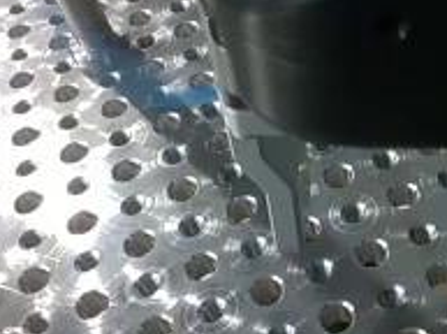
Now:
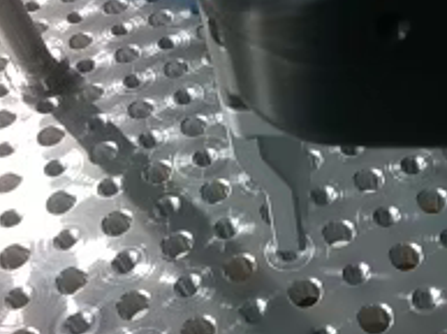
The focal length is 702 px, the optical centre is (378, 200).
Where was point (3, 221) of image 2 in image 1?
[70, 189]
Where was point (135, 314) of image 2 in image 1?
[203, 275]
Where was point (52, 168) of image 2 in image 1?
[116, 138]
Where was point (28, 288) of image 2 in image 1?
[97, 252]
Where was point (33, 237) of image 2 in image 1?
[100, 204]
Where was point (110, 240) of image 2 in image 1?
[175, 205]
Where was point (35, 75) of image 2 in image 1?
[98, 50]
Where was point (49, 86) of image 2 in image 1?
[111, 61]
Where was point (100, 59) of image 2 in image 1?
[160, 34]
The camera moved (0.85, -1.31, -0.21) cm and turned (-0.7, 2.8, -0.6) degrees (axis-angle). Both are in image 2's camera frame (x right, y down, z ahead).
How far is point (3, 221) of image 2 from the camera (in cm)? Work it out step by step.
Same point in image 1: (70, 189)
Lens distortion: small
With the camera's turn undone = (70, 189) rotated by (0.7, -2.8, 0.6) degrees = (28, 177)
Parallax in y = 177 - 221 = -44 px
Pixels from centre = 177 - 200 = -23 px
Depth = (focal length * move down - pixels from centre * move ahead) / parallax = (702 * (-1.31) - (-23) * (-0.21)) / (-44) = (-919.62 - 4.83) / (-44) = -924.45 / (-44) = 21.0 cm
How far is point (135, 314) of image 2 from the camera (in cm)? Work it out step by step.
Same point in image 1: (203, 275)
Lens distortion: small
With the camera's turn undone = (203, 275) rotated by (0.7, -2.8, 0.6) degrees = (166, 265)
Parallax in y = 265 - 314 = -49 px
Pixels from centre = 265 - 200 = 65 px
Depth = (focal length * move down - pixels from centre * move ahead) / parallax = (702 * (-1.31) - 65 * (-0.21)) / (-49) = (-919.62 - (-13.65)) / (-49) = -905.97 / (-49) = 18.5 cm
